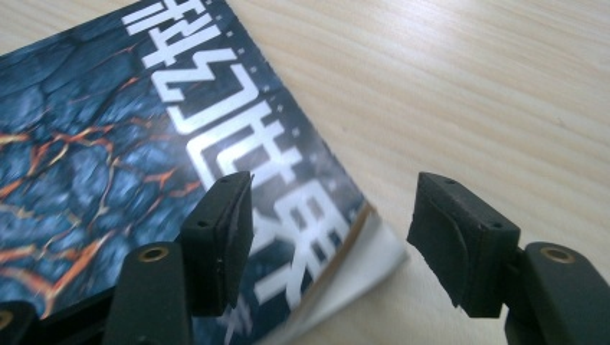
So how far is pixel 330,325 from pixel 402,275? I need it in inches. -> It's about 1.4 in.
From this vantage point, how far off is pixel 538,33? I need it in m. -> Somewhere near 0.169 m.
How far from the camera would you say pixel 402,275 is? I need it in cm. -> 12.6 cm from the camera.
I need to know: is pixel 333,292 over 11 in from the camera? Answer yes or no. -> No
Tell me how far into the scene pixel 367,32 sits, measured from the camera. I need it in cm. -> Estimated at 17.2 cm.
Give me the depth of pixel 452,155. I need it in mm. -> Looks like 144 mm.
